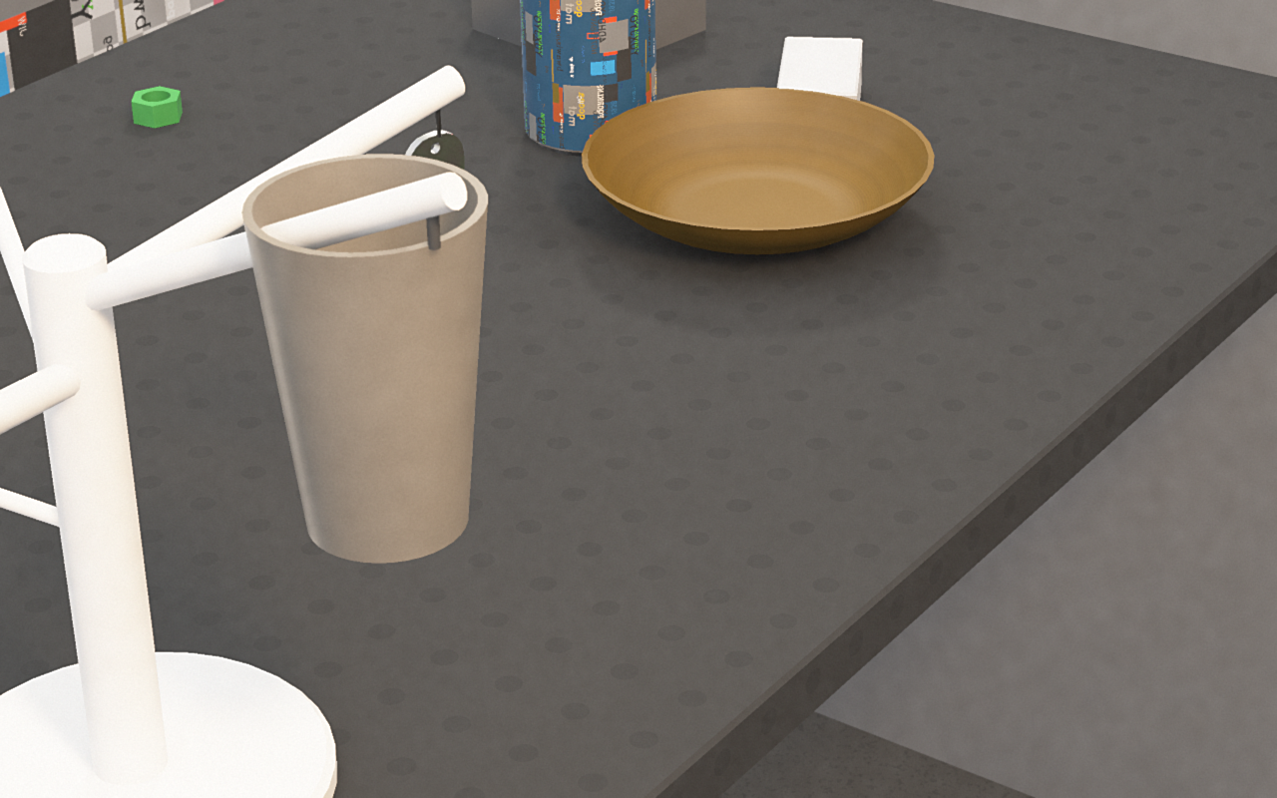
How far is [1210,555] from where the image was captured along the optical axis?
78.36 inches

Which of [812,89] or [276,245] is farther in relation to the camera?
[812,89]

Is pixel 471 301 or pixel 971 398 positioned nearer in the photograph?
pixel 471 301

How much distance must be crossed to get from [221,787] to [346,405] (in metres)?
0.213

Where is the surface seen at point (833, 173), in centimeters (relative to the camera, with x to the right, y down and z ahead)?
(10.4, -12.1, 144.1)

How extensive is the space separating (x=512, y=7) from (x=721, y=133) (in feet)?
0.718

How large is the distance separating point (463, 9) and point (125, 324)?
0.448m

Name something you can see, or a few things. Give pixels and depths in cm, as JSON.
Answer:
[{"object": "cup", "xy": [374, 357], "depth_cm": 80.4}, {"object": "nut", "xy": [157, 107], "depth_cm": 152.3}]

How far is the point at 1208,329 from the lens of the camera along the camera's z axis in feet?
4.332

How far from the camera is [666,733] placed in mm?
1014

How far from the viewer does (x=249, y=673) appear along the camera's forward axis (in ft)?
3.372

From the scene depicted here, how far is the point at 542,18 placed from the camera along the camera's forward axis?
1.450 meters

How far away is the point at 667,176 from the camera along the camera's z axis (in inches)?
56.67

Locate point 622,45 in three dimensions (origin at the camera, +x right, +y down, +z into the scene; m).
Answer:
(-0.009, -0.191, 1.454)

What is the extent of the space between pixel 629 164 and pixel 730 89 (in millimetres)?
83

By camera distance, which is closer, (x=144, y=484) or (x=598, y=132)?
(x=144, y=484)

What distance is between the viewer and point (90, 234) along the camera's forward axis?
1.406 m

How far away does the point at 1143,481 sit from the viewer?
1.999m
